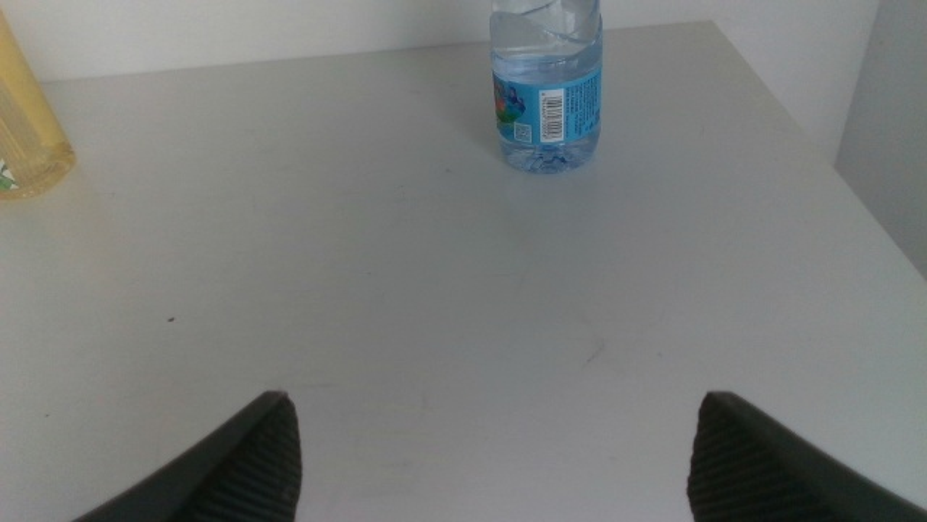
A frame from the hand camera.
> left/right + up/down from the gripper's centerline to the bottle at [545, 31]
(in mm) No need to be exact. Format: JSON Count right and up as positive.
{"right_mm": 37, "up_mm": 64}
> Along the direction of approach, how far does the bottle at [545, 31] lie ahead of the tips? (in mm) No need to be exact. Format: JSON
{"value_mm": 281}
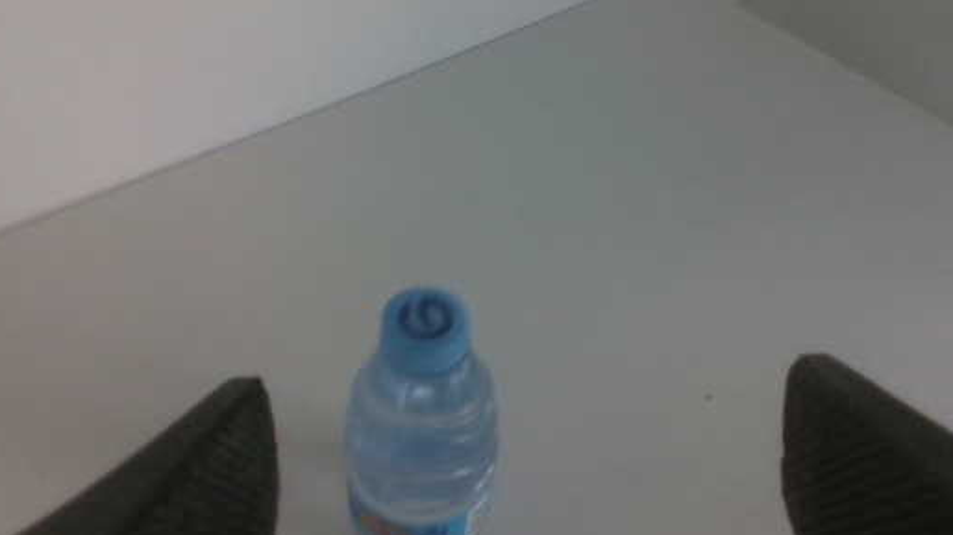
> Along the direction of approach, how far does the bottle lie ahead of the tips? (in mm) No need to be exact. Format: JSON
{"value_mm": 160}
